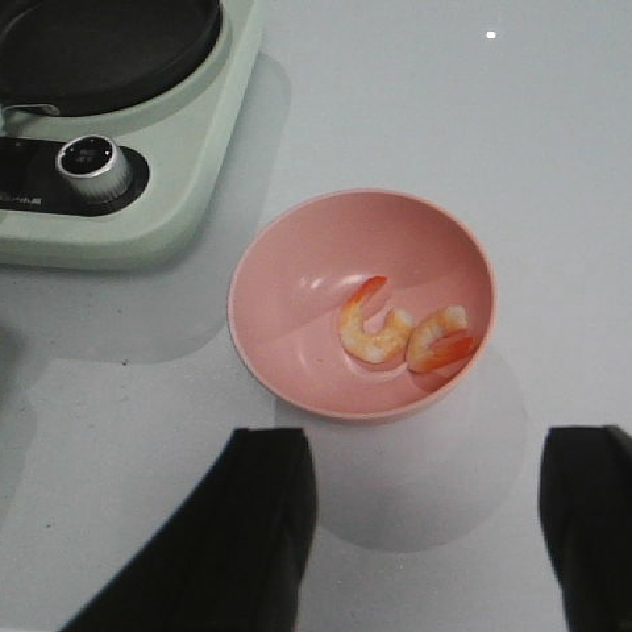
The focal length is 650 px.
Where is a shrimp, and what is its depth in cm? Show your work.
Position in the image: (429, 352)
Edges: (406, 352), (466, 328)
Size in pixels = √((466 − 406)² + (352 − 328)²) = 65 px
Actual size ≈ 3.7 cm
Depth = focal length × actual size ÷ size in pixels = 650 × 3.7 ÷ 65 = 37.0 cm
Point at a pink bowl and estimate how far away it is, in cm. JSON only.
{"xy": [344, 237], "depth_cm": 37.3}
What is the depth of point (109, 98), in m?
0.382
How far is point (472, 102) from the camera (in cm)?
48.6
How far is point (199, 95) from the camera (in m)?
0.399
